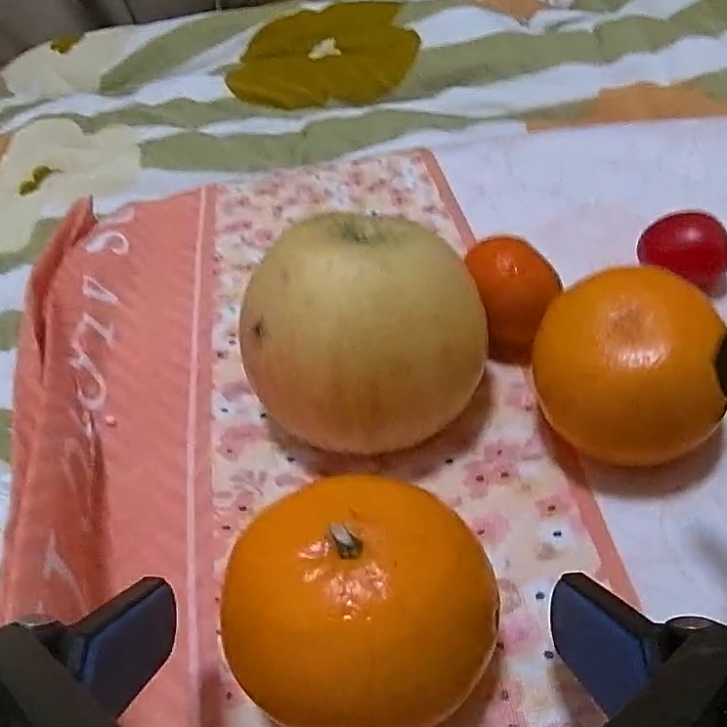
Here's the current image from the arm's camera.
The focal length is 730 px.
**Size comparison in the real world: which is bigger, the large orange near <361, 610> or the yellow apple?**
The yellow apple.

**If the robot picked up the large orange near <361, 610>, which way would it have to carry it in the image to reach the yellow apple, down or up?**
Up.

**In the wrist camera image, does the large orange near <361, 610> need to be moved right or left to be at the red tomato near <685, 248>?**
Right.

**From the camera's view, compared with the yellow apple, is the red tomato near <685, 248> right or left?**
Right.

